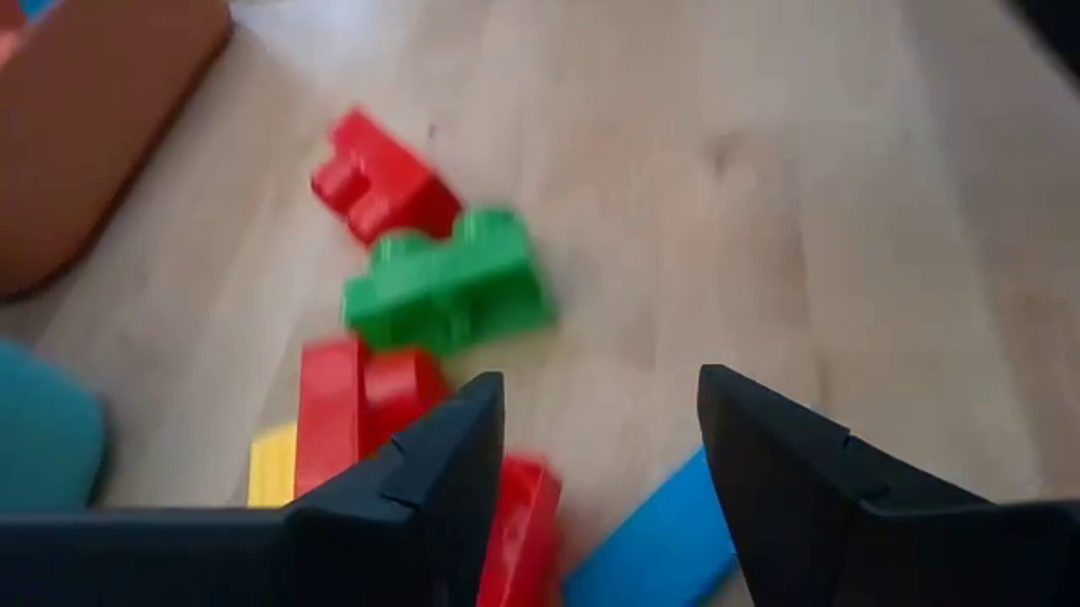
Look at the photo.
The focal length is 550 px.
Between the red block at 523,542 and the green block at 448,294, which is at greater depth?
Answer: The green block is farther.
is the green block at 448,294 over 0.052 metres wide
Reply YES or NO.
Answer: NO
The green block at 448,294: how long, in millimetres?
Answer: That's around 62 millimetres.
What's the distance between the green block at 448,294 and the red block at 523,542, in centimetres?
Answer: My estimate is 7.9 centimetres.
